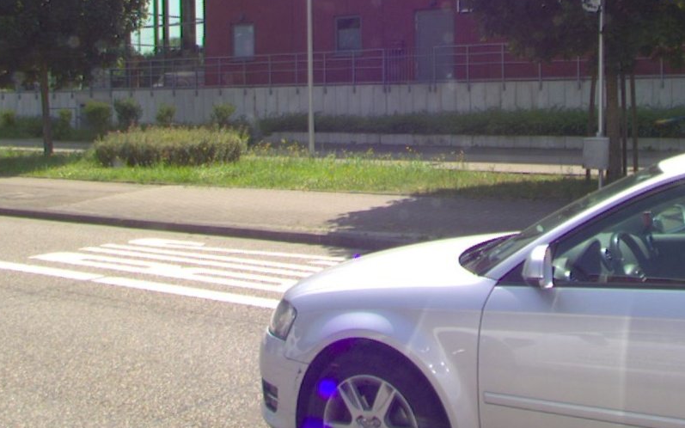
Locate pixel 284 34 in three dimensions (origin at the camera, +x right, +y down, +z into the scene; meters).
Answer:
(-2.18, -6.46, 31.13)

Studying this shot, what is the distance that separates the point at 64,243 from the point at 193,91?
21507 mm

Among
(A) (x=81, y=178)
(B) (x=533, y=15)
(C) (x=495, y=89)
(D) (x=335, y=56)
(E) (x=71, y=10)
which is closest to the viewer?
(B) (x=533, y=15)

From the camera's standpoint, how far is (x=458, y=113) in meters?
25.5

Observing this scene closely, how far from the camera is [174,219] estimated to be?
1228 centimetres

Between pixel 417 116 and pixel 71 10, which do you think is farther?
pixel 417 116

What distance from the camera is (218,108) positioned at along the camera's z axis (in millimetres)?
27173

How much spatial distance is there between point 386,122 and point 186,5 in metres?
26.3

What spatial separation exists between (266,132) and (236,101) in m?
3.49

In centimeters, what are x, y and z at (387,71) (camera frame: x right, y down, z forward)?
(156, -472, 2875)

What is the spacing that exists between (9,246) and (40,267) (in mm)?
1879

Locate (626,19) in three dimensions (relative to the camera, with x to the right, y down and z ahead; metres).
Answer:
(4.35, -2.85, 12.48)

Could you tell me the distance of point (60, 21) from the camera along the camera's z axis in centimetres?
2066

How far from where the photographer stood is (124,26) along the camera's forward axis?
21.8 meters

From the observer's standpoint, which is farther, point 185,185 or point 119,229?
point 185,185

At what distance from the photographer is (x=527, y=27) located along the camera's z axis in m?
12.9

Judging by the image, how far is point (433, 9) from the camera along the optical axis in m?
27.6

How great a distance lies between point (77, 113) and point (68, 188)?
20.5m

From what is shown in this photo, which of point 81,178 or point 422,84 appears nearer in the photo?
point 81,178

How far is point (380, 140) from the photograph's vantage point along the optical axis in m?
25.8

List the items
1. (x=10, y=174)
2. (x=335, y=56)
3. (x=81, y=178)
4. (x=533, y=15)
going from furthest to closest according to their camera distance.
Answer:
(x=335, y=56)
(x=10, y=174)
(x=81, y=178)
(x=533, y=15)

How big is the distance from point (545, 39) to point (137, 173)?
845 centimetres

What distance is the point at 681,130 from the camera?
20.7 meters
